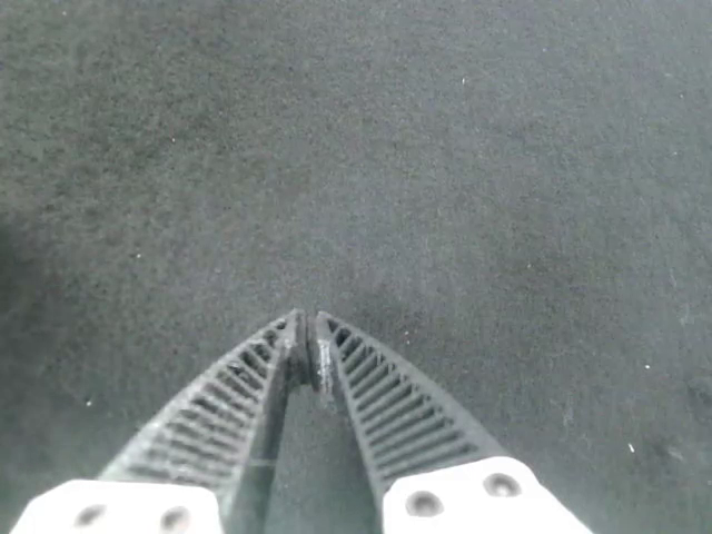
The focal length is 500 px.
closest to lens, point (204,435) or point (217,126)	point (204,435)
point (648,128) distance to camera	22.8 cm
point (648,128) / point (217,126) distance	18.8 cm
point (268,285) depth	16.9 cm
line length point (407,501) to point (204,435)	3.8 cm
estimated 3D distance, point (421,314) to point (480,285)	2.6 cm
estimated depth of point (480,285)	18.5 cm
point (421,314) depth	17.7 cm
